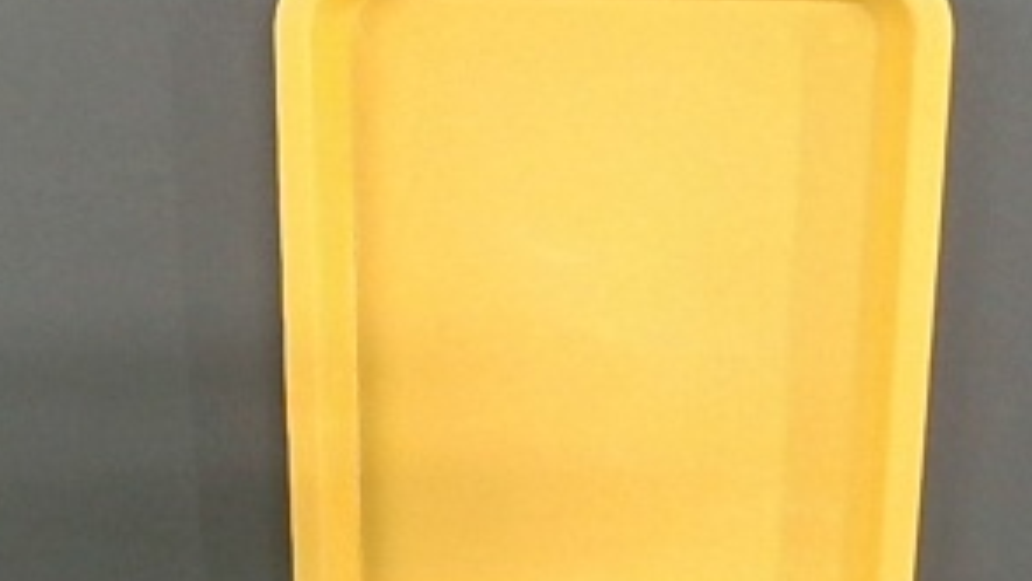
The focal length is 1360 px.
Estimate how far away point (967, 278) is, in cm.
57.1
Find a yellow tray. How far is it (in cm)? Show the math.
Position in the image: (610, 190)
Opposite edges: (288, 327), (928, 327)
Size in pixels = 928 - 288 = 640 px
Physical size ~ 26.1 cm
Distance = focal length * physical size / size in pixels = 1360 * 26.1 / 640 = 55.5 cm
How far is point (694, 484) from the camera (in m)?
0.593
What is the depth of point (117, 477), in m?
0.604
